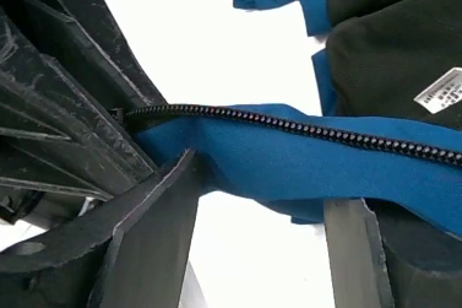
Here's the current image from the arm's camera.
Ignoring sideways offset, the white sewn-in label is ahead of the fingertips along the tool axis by 10.1 centimeters.
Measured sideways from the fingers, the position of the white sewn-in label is 10.3 centimeters to the right.
